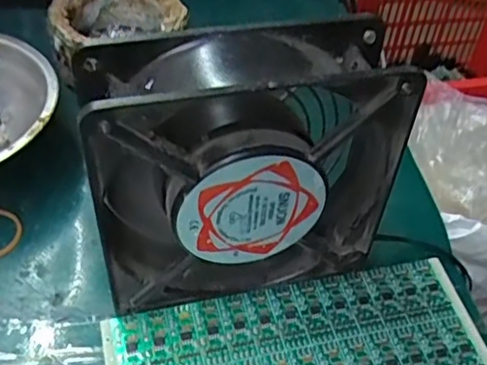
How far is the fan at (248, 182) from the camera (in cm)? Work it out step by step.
Endpoints: (80, 141), (425, 88)
Physical span ≈ 14.4 cm
Apparent span = √((425 − 80)² + (141 − 88)²) = 349 px
Focal length ≈ 600 px
Distance = focal length × physical span ÷ apparent span = 600 × 14.4 ÷ 349 = 24.8 cm
